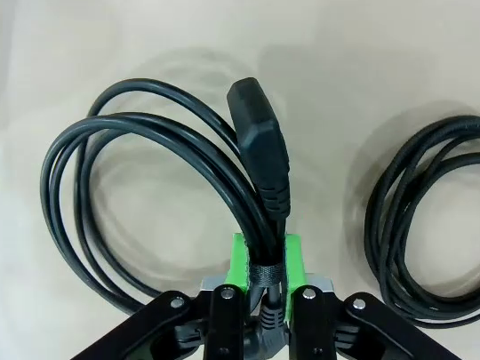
I'm curious how long the black connector at pixel (261, 144) is. Answer in a sentence. -> At its longest, the black connector at pixel (261, 144) measures roughly 0.065 m.
how wide would u say the black connector at pixel (261, 144) is
Answer in a sentence. -> The estimated width of the black connector at pixel (261, 144) is 0.016 m.
What is the depth value of the black connector at pixel (261, 144)? Answer in a sentence. -> The photo places the black connector at pixel (261, 144) at a depth of 0.108 m.
